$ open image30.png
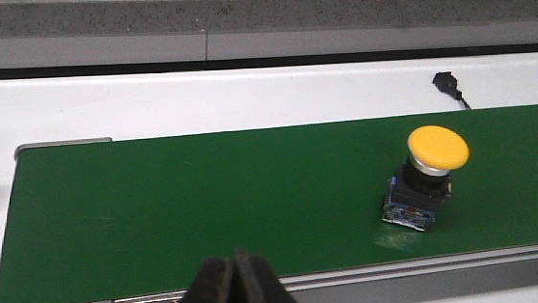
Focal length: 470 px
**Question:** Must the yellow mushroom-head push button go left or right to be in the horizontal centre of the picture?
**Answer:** Left

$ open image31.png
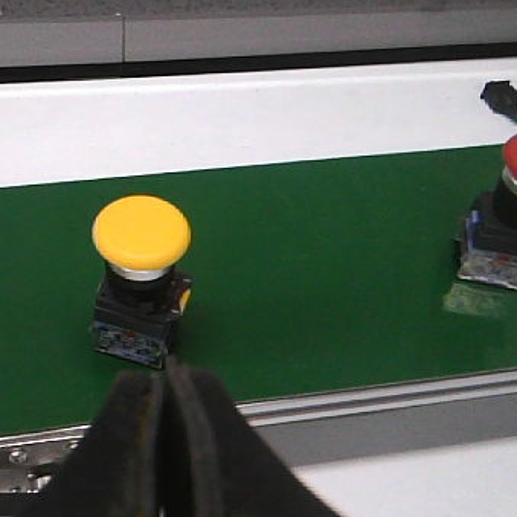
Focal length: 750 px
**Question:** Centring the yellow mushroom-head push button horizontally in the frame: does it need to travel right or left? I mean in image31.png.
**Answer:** Right

